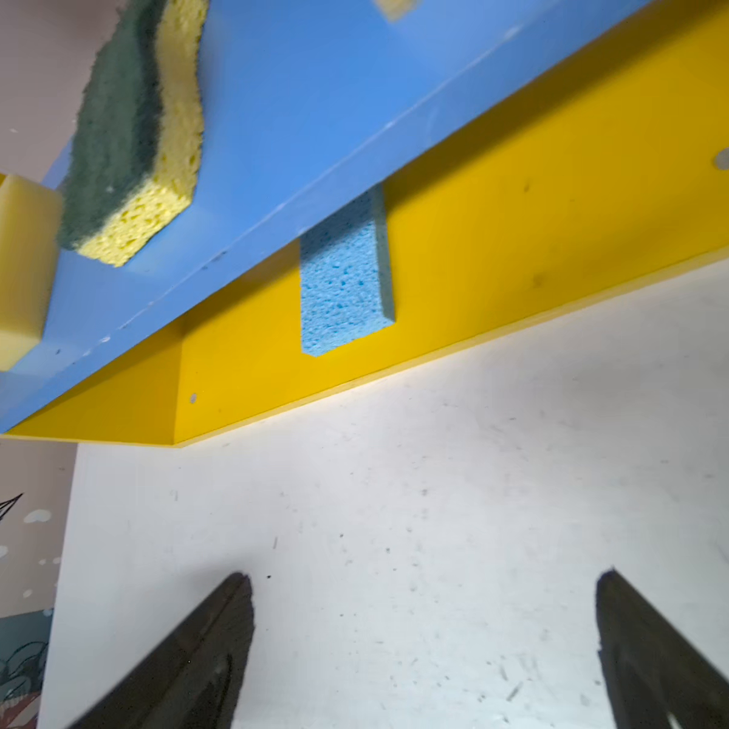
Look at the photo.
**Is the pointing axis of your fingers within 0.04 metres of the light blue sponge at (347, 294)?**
No

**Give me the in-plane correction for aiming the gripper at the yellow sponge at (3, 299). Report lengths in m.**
left: 0.24, then up: 0.01

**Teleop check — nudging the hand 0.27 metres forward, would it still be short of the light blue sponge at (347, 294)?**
No

